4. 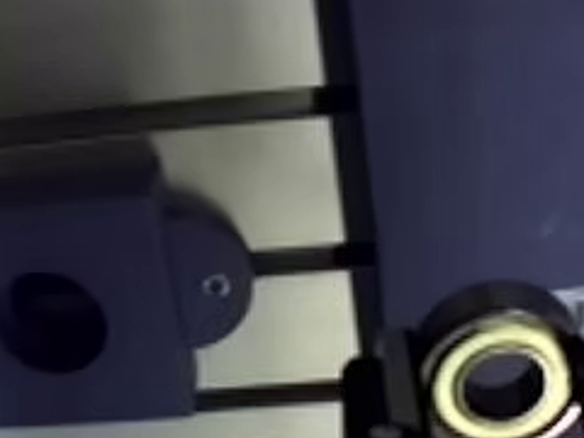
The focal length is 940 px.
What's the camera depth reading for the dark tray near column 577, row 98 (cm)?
25.4
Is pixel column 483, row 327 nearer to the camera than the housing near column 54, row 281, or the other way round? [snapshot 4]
pixel column 483, row 327
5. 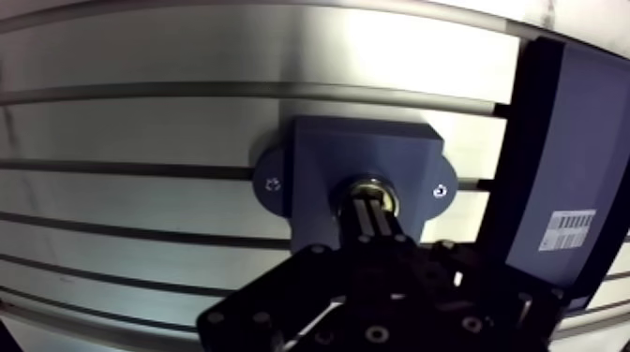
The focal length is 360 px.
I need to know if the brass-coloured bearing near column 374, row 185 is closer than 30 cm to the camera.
Yep
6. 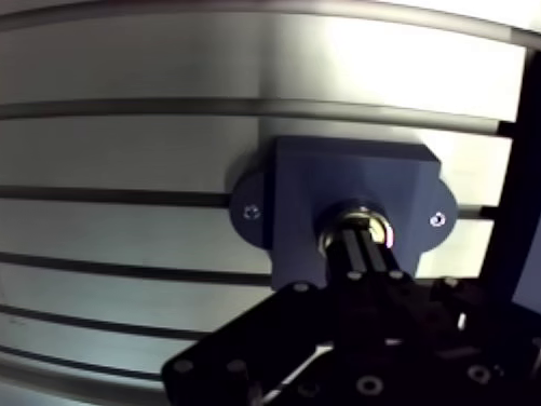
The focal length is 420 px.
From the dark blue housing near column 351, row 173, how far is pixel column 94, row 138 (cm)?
13.0
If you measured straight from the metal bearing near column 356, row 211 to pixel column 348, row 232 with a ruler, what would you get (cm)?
1.4
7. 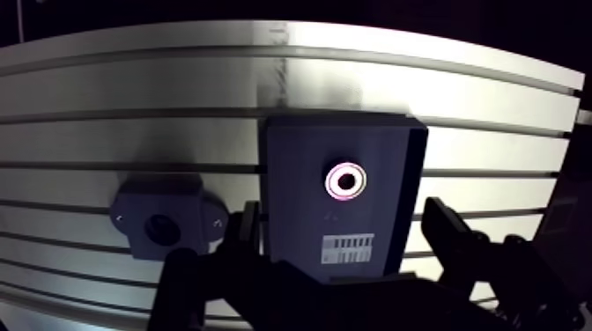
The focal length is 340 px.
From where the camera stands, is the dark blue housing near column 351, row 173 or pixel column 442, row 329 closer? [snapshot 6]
pixel column 442, row 329
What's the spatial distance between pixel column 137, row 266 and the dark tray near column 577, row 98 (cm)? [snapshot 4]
13.2
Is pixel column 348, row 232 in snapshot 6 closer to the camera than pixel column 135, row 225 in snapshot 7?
Yep
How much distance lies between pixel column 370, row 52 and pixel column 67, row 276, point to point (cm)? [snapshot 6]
22.3
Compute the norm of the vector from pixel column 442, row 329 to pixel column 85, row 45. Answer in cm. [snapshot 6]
19.3
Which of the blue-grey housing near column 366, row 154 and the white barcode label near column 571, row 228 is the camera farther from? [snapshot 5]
white barcode label
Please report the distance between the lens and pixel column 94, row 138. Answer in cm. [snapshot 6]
20.1
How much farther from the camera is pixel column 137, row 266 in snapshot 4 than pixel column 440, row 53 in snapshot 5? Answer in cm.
8.5
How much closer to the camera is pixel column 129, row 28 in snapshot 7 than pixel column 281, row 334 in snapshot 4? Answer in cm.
6.4
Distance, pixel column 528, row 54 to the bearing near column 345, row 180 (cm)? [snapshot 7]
22.1
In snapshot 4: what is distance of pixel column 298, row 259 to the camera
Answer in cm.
29.0
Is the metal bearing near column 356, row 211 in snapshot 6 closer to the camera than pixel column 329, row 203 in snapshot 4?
Yep
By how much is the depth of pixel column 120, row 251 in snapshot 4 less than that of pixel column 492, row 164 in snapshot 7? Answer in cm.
3.9
